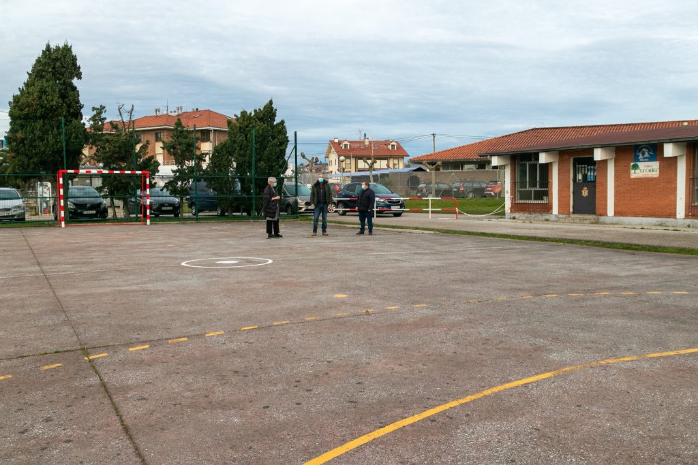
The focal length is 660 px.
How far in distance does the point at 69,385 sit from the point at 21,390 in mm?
327

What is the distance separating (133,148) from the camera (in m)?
26.7

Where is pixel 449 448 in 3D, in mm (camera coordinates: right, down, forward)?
(574, 1233, 3768)

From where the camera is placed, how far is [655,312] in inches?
298

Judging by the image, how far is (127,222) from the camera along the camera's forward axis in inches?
1064

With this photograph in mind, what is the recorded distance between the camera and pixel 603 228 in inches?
879

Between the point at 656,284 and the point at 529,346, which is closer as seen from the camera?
the point at 529,346

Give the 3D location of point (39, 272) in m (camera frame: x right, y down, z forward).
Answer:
(-5.32, 0.69, 11.33)

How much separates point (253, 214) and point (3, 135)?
10087 mm

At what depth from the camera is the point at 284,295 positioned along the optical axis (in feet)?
28.9

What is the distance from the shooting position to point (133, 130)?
28047mm

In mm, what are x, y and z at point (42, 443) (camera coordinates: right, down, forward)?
(-1792, 1236, 3861)

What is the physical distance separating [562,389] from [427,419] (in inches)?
46.2

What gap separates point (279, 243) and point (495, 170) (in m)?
44.8

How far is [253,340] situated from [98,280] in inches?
202

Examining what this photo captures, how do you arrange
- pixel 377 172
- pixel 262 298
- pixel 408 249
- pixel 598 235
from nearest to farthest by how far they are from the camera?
pixel 262 298 < pixel 408 249 < pixel 598 235 < pixel 377 172

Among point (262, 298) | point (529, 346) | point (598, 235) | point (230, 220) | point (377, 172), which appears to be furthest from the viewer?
point (377, 172)

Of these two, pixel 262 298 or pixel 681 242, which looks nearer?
pixel 262 298

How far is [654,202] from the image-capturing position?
2334 cm

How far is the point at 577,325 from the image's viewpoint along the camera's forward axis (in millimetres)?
6875

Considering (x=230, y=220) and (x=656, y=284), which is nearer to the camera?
(x=656, y=284)

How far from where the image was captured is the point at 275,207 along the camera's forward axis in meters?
19.1

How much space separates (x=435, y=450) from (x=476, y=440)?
28cm
